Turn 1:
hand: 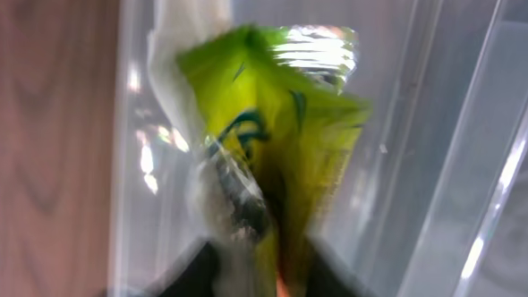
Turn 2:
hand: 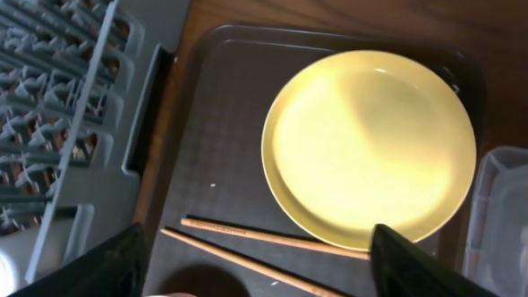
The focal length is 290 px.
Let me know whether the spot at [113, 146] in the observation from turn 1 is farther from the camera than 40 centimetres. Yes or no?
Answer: no
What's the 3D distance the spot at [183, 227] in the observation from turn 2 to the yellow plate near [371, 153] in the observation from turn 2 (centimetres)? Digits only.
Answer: 21.0
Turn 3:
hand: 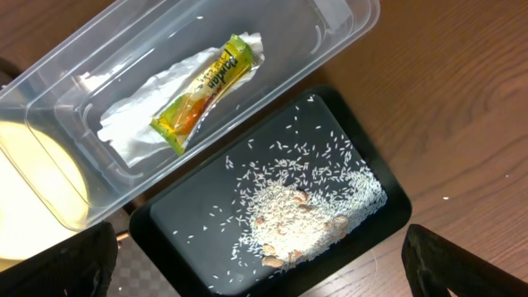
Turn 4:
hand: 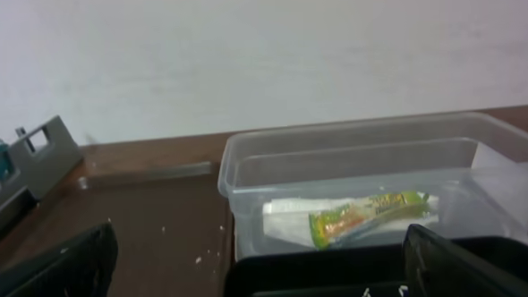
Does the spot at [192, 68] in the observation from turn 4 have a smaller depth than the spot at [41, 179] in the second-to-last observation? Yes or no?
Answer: no
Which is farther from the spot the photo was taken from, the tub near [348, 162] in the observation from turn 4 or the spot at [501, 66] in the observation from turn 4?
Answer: spot at [501, 66] in the observation from turn 4
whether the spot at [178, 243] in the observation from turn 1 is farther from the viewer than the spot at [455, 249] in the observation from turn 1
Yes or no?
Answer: yes
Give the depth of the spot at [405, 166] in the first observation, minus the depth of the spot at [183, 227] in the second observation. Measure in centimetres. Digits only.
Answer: -11.8
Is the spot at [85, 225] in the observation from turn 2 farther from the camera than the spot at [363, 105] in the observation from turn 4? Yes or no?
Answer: no
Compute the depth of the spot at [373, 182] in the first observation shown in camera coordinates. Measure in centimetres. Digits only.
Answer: 19.9
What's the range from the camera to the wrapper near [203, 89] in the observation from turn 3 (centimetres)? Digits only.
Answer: 30.2
